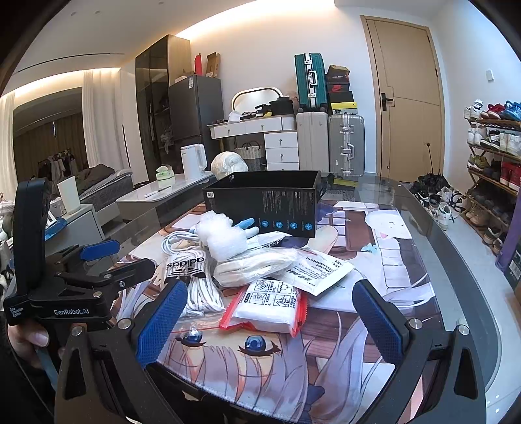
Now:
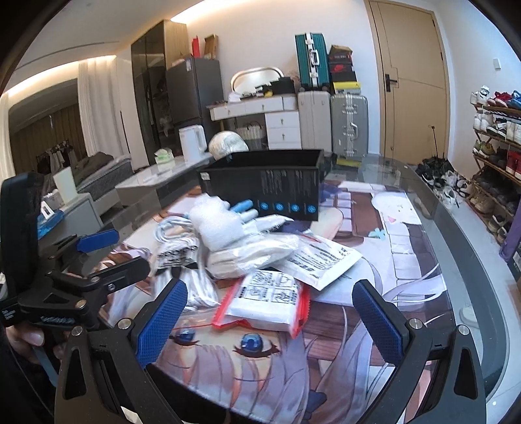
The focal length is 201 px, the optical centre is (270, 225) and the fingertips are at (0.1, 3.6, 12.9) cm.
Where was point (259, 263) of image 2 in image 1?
[261, 273]
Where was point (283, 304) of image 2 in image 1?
[284, 307]
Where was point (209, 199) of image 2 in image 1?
[215, 216]
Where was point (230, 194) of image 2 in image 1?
[233, 211]
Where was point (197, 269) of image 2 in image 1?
[204, 278]
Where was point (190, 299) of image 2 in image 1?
[198, 304]
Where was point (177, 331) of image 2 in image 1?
[185, 334]
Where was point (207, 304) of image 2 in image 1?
[214, 309]
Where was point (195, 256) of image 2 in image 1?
[202, 267]
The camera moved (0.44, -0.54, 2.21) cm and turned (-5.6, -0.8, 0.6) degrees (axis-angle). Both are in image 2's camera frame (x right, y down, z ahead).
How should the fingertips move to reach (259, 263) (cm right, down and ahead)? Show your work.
In image 1: (261, 273)
Lens distortion: small
Without the rotation = (261, 273) rotated by (5.6, 0.8, -0.6) degrees = (264, 253)
Shift in y = 253 - 263 = -10 px
Pixels from centre = 253 - 225 = 28 px
Depth = (focal length × move down - pixels from centre × move ahead) / shift = (201 × (-0.54) - 28 × 2.21) / (-10) = (-108.54 - 61.88) / (-10) = -170.42 / (-10) = 17.0 cm
Right of the camera = (x - centre x) × depth / focal length = (259 - 270) × 17.0 / 201 = -0.9 cm
Down from the camera = (y - centre y) × depth / focal length = (263 - 225) × 17.0 / 201 = 3.2 cm
From the fingertips = (right, down, depth) - fingertips = (-0.9, 3.2, 17.0) - (0.1, 3.6, 12.9) = (-1.0, -0.4, 4.1) cm
Between the fingers? no
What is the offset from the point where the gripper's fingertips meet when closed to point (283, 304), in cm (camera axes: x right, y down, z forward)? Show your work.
In image 1: (284, 307)
Lens distortion: small
Without the rotation = (284, 307) rotated by (5.6, 0.8, -0.6) degrees = (287, 285)
Shift in y = 285 - 304 = -19 px
Pixels from centre = 285 - 225 = 60 px
Depth = (focal length × move down - pixels from centre × move ahead) / shift = (201 × (-0.54) - 60 × 2.21) / (-19) = (-108.54 - 132.6) / (-19) = -241.14 / (-19) = 12.7 cm
Right of the camera ≈ 0.9 cm
Down from the camera ≈ 5.3 cm
From the fingertips = (right, down, depth) - fingertips = (0.9, 5.3, 12.7) - (0.1, 3.6, 12.9) = (0.8, 1.7, -0.2) cm
Between the fingers? maybe
